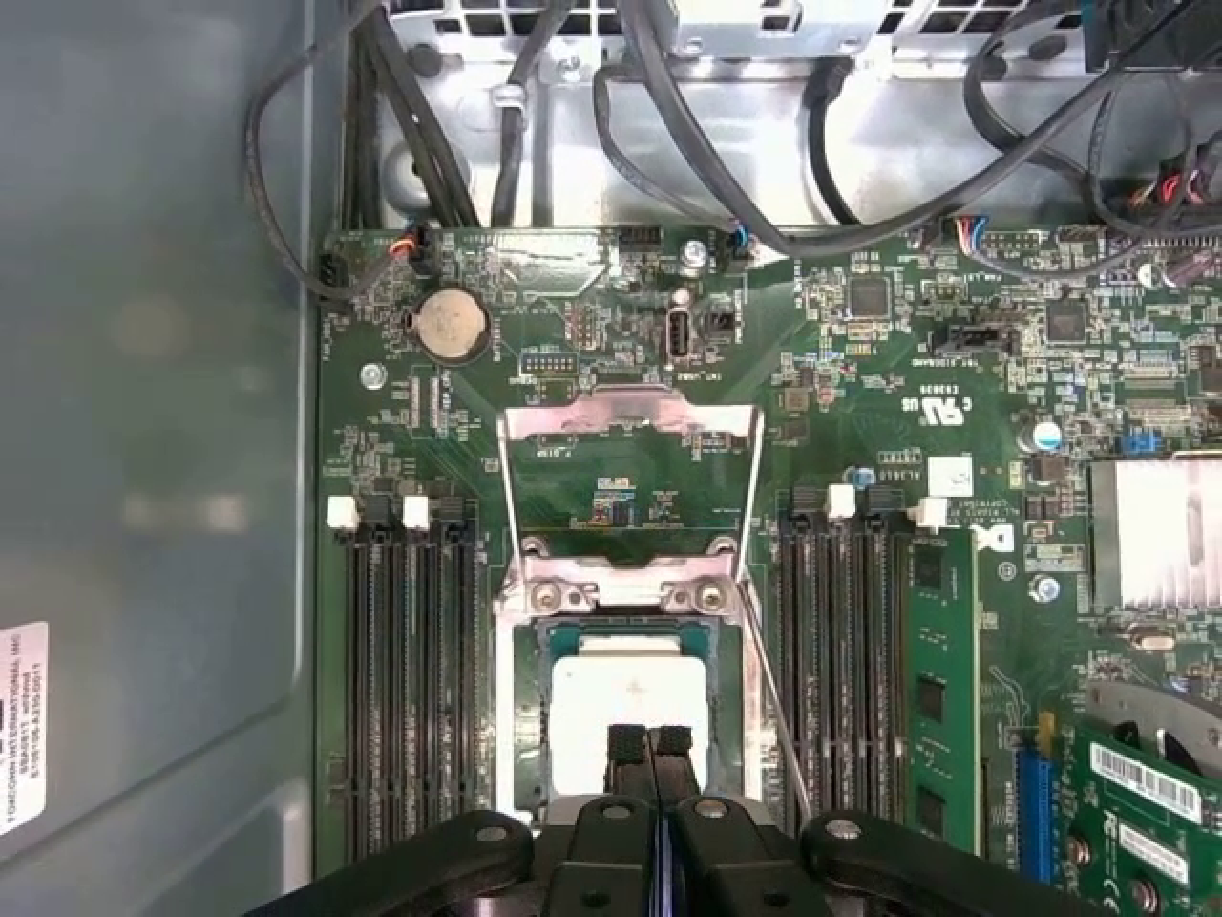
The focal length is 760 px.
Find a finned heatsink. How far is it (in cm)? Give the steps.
Location: (1156, 537)
Endpoints: (1156, 459), (1156, 608)
Apparent span = 608 − 459 = 149 px
True span ≈ 4.2 cm
Distance = focal length × true span ÷ apparent span = 760 × 4.2 ÷ 149 = 21.4 cm
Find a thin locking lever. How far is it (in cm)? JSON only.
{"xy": [774, 684], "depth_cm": 21.2}
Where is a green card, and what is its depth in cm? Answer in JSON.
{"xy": [940, 690], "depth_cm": 19.4}
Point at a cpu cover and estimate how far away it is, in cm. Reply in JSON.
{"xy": [631, 405], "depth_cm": 21.7}
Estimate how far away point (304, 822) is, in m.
0.213
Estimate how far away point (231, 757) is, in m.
0.174
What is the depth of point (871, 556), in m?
0.214
